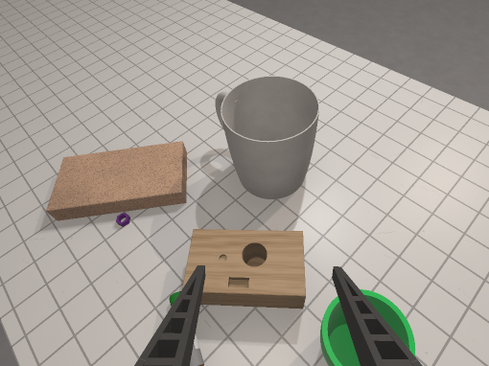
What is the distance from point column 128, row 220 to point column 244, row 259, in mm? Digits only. 145
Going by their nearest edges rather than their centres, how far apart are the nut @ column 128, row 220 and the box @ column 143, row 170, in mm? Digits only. 5
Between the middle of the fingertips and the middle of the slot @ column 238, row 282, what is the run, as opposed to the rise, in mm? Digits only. 44
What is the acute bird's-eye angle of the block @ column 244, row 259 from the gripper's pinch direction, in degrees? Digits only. 3
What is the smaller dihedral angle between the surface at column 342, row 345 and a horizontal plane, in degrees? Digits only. 0
